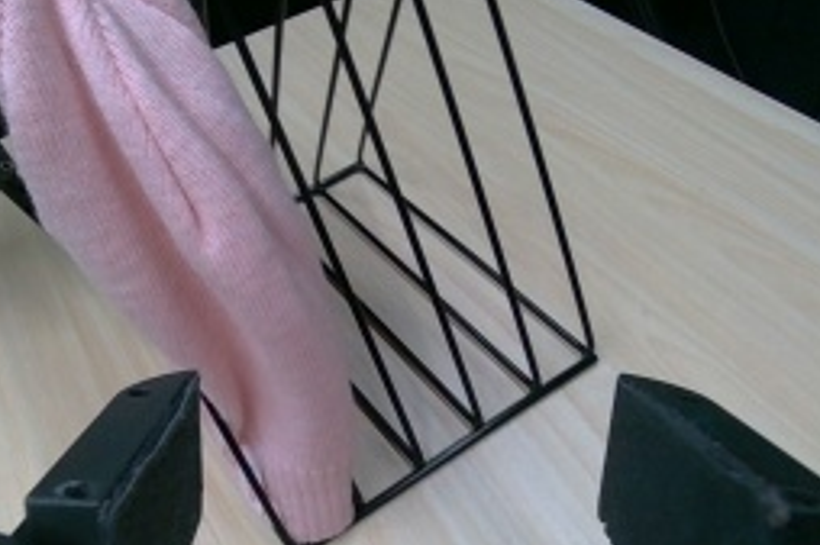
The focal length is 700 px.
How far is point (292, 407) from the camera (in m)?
0.231
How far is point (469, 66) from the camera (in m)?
0.475
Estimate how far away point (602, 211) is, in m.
0.375
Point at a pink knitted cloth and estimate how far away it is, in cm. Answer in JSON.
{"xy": [166, 208], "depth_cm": 18.4}
